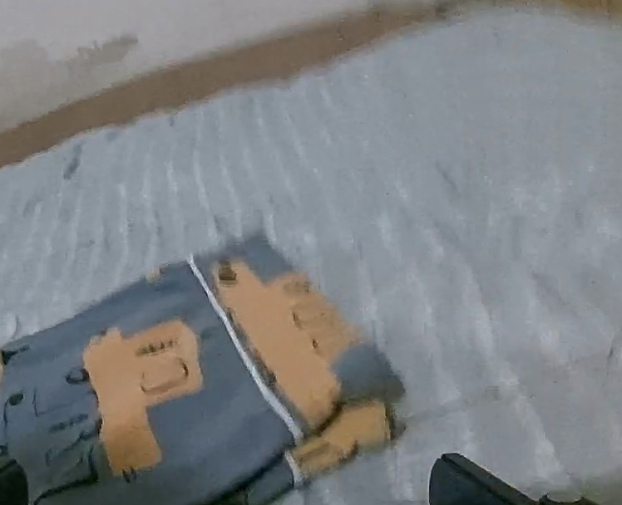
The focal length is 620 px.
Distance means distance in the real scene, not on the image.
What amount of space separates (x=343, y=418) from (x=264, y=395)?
0.089 feet

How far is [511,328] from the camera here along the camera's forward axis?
0.196 m

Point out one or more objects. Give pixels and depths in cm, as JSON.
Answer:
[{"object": "pants", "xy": [89, 406], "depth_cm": 20.3}]

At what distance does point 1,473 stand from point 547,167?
277mm

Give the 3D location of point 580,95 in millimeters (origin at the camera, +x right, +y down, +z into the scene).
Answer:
(176, -104, 369)

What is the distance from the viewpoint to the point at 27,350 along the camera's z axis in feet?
0.850

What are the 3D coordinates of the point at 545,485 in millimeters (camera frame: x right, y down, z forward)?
(59, 55, 137)

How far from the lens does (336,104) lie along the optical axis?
470 mm

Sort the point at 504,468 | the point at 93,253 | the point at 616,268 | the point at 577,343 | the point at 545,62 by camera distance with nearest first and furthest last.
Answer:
the point at 504,468 → the point at 577,343 → the point at 616,268 → the point at 93,253 → the point at 545,62

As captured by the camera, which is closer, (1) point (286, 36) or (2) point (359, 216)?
(2) point (359, 216)

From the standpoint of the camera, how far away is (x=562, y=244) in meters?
0.232

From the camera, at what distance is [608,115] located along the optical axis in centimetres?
33.2

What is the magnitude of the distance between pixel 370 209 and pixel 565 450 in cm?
18.5

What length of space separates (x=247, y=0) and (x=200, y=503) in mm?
1337

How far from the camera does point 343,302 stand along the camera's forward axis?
0.240 meters

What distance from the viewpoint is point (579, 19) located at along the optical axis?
1.636 ft

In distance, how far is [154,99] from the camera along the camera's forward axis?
105.9 centimetres

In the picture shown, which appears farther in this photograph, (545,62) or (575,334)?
(545,62)
